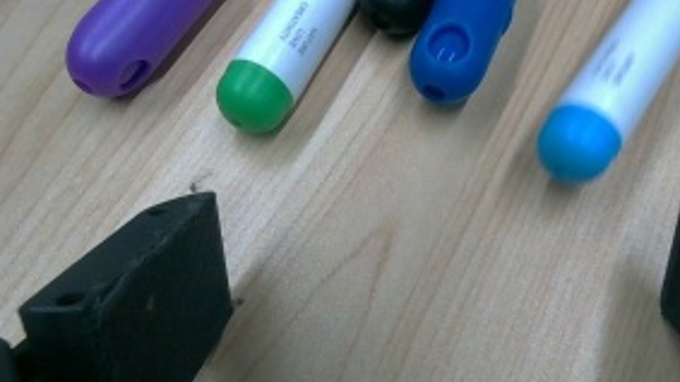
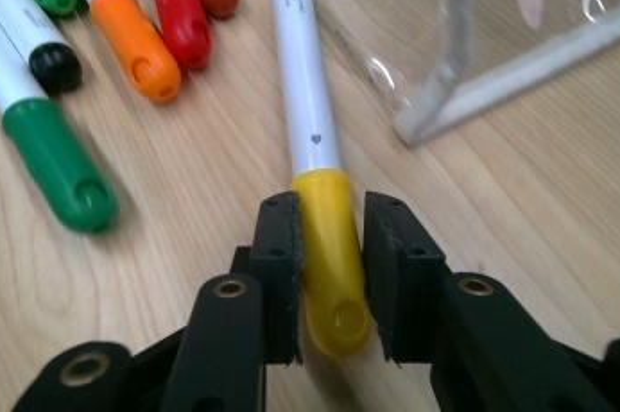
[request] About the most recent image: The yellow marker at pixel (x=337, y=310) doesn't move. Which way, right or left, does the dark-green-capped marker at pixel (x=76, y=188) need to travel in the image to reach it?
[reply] right
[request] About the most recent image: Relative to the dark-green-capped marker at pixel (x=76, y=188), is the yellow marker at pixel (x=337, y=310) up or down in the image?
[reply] down
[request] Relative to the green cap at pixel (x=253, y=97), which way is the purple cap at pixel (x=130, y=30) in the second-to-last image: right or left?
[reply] left
